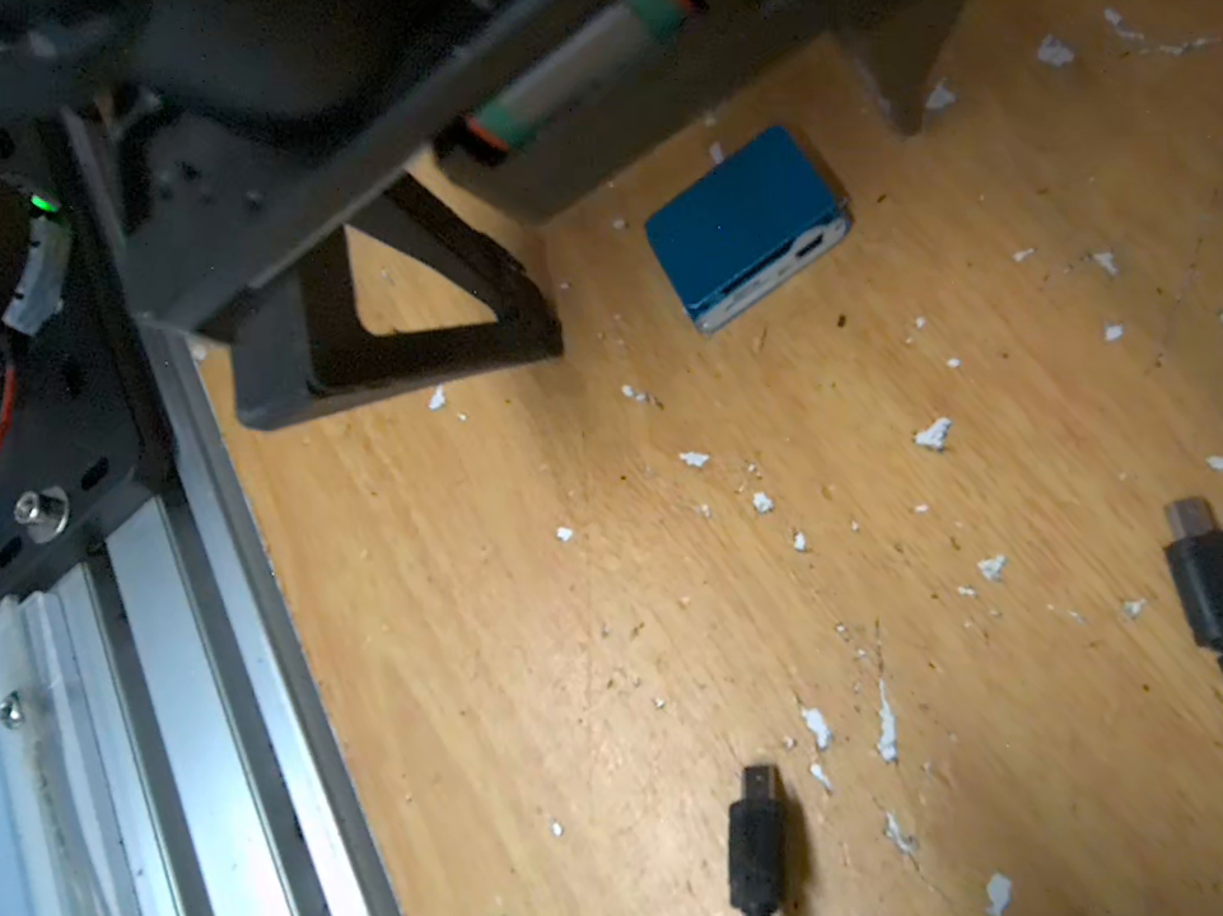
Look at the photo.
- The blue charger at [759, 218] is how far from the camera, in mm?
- ~198mm
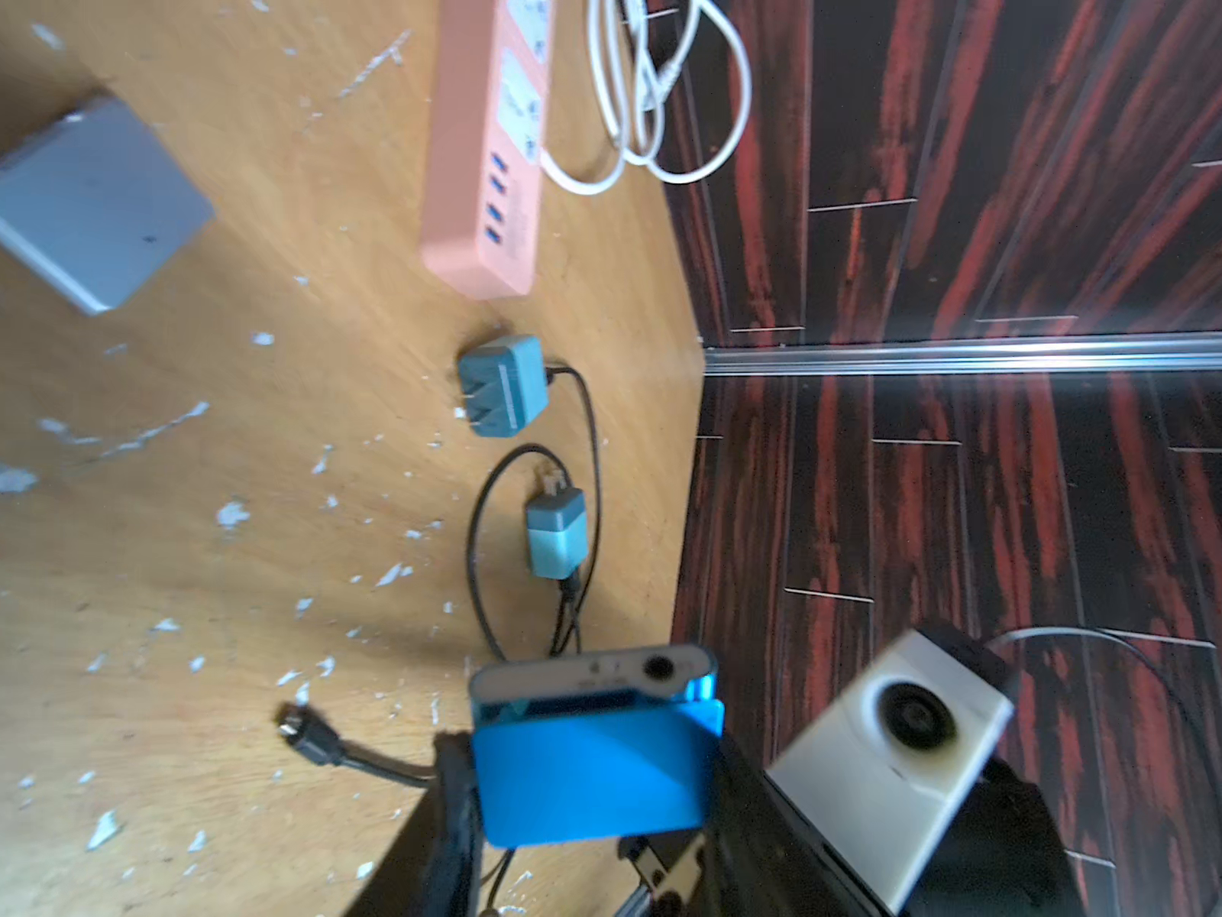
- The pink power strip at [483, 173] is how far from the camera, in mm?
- ~217mm
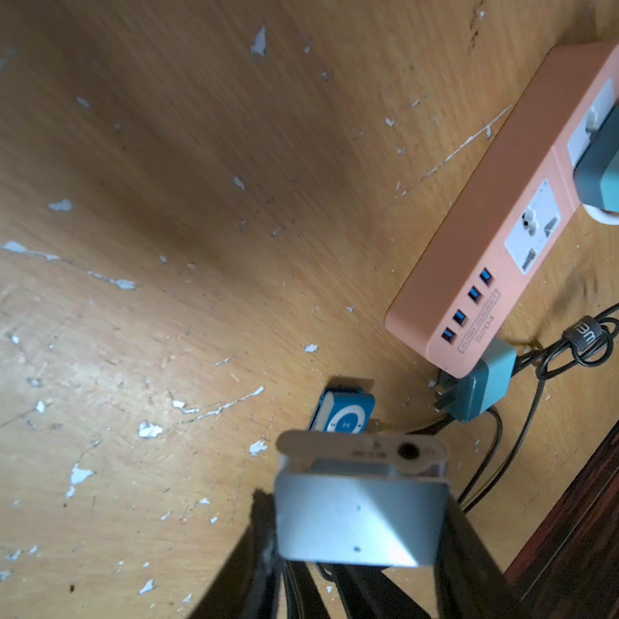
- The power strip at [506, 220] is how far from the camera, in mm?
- ~155mm
